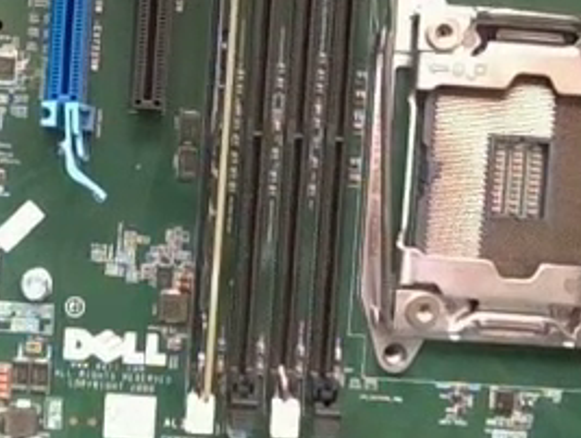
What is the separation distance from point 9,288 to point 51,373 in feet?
0.080

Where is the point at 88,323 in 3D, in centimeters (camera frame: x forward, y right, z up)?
(21.8, -5.3, -2.7)

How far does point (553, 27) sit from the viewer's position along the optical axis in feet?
0.741

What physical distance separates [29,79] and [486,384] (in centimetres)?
14.3

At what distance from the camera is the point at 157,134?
21.8 cm

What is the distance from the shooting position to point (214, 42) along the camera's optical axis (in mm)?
217

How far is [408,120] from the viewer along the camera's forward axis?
224 mm

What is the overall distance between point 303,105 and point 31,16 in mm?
73

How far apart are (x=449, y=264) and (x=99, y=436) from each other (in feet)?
0.329

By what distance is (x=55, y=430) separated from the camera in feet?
0.718

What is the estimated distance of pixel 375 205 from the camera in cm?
22.4

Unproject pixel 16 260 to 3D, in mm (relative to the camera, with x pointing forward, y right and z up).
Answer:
(215, -71, -11)

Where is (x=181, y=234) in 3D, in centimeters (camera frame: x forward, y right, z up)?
(22.0, -2.8, -0.4)

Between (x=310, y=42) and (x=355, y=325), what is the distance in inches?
2.89

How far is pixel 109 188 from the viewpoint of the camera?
0.217 m

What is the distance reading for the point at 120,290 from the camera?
21.9cm

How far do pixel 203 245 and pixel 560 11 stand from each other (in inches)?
4.33

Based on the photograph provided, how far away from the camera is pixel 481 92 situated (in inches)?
8.82
